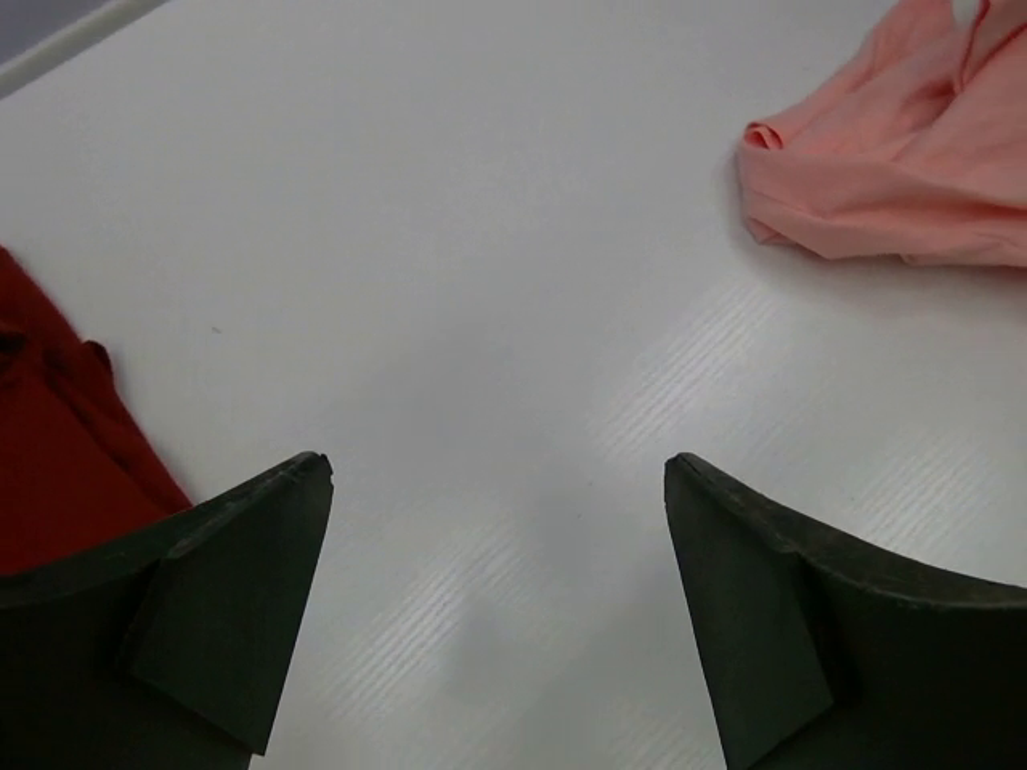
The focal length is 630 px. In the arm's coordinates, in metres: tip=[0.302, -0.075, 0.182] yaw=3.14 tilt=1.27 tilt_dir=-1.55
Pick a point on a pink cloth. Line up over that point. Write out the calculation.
Pink cloth: pixel (901, 161)
Spot straight below the gripper: (527, 557)
Gap right in the picture: about 0.208 m
Gap up in the picture: about 0.202 m
Picture right, in the arm's axes = (cos(yaw), sin(yaw)) = (cos(3.14), sin(3.14)) = (-1.000, 0.002)
Picture up, in the arm's axes = (-sin(yaw), cos(yaw)) = (-0.002, -1.000)
Move = gap right * picture right + gap up * picture up = 0.208 * (-1.000, 0.002) + 0.202 * (-0.002, -1.000) = (-0.208, -0.202) m
Target = tip + move = (0.302, -0.075) + (-0.208, -0.202) = (0.094, -0.277) m
Length of the move = sqrt((-0.208)^2 + (-0.202)^2) = 0.290 m
Lined up to begin with (within 0.02 m)? 0.290 >= 0.02, so no
